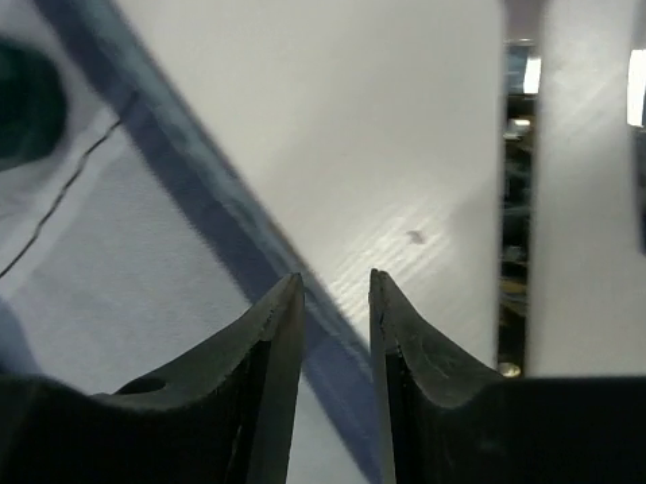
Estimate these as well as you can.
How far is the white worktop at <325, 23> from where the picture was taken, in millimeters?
227
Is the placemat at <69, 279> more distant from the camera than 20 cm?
yes
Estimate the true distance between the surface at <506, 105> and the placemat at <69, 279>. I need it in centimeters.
26
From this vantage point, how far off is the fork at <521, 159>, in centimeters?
20
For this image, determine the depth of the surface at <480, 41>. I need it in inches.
8
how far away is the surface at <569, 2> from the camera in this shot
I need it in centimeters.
18
